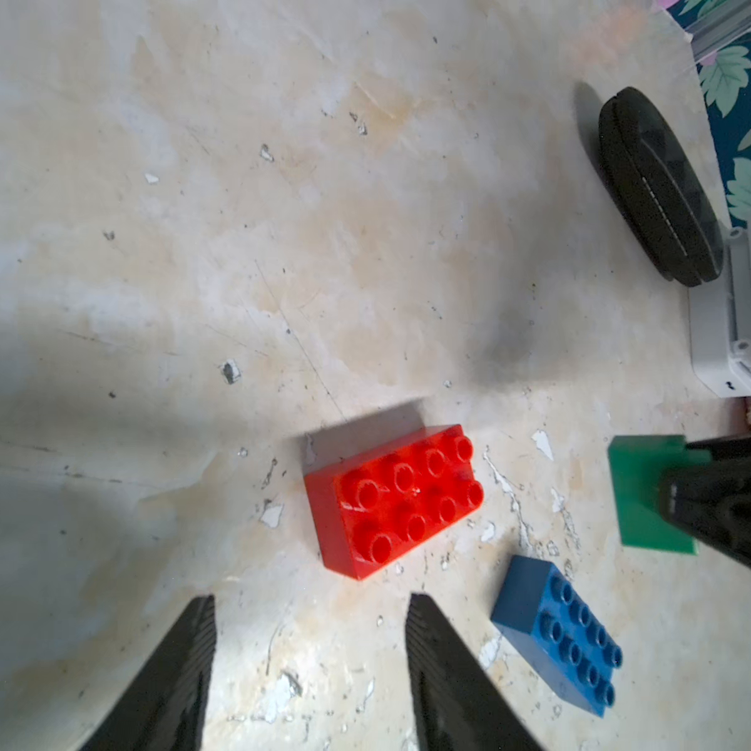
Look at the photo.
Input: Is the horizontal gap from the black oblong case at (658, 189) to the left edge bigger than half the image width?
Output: yes
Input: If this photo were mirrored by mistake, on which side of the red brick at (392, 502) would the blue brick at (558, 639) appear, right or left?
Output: left
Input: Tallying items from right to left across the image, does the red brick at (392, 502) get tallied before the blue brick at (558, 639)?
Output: no
